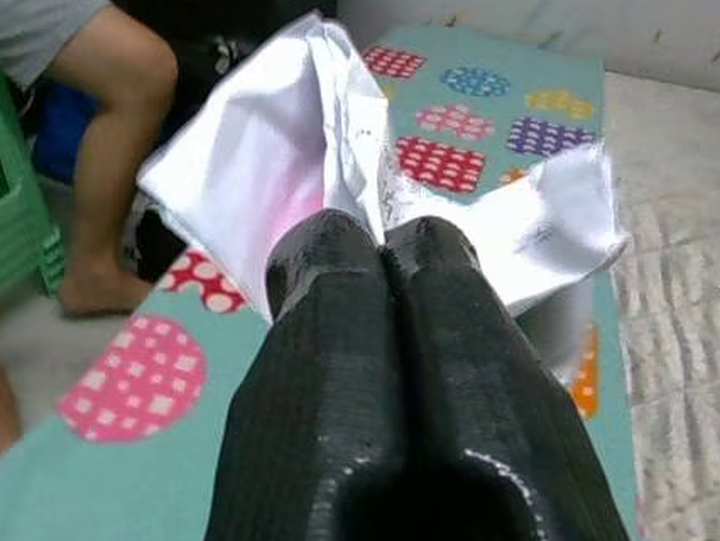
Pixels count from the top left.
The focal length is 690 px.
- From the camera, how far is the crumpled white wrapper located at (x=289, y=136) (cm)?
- ~13.0 centimeters
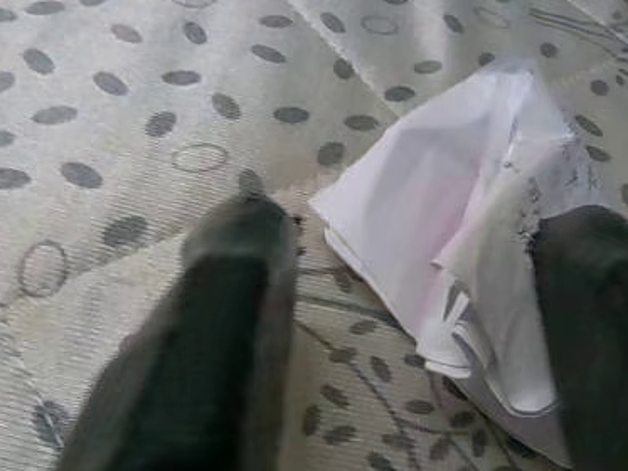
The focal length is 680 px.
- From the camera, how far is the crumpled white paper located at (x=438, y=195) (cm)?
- ~12.8 centimeters
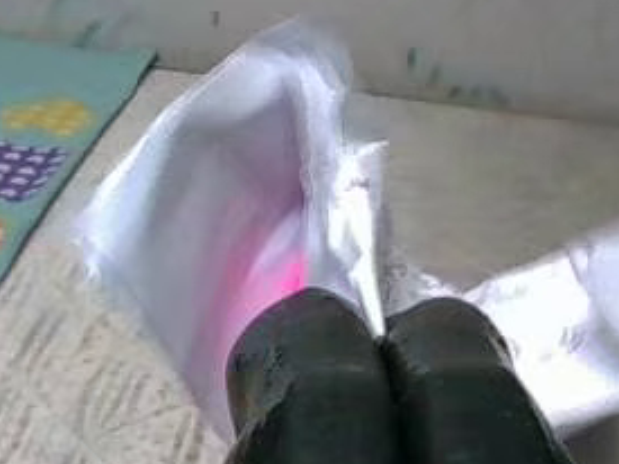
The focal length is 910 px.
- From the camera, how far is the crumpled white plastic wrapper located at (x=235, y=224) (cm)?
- ~13.2 centimeters
